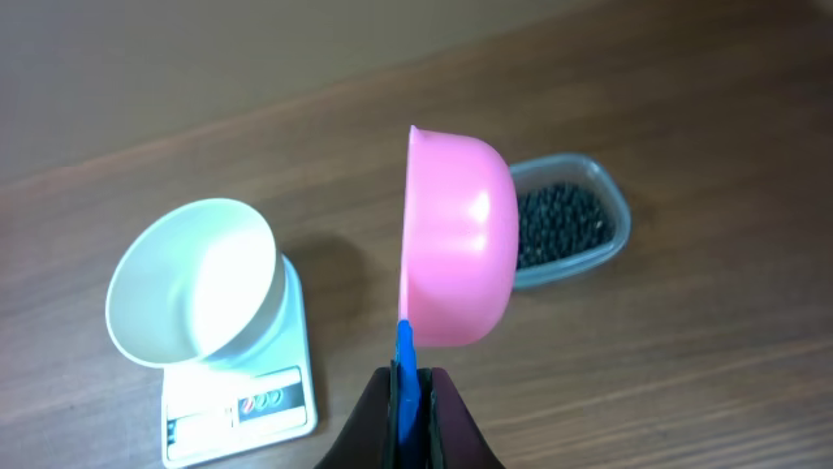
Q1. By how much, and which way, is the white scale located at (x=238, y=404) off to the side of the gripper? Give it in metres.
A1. 0.170 to the left

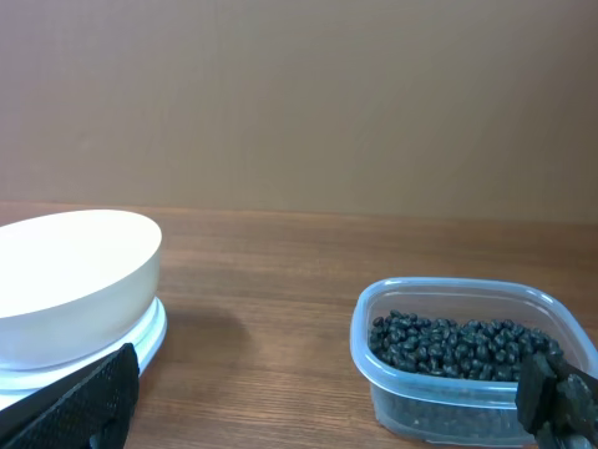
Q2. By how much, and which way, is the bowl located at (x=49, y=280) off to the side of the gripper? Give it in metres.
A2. 0.269 to the left

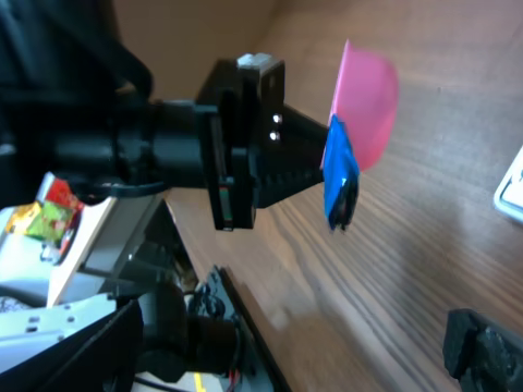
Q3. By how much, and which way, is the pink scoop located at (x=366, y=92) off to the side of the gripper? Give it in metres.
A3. 0.035 to the right

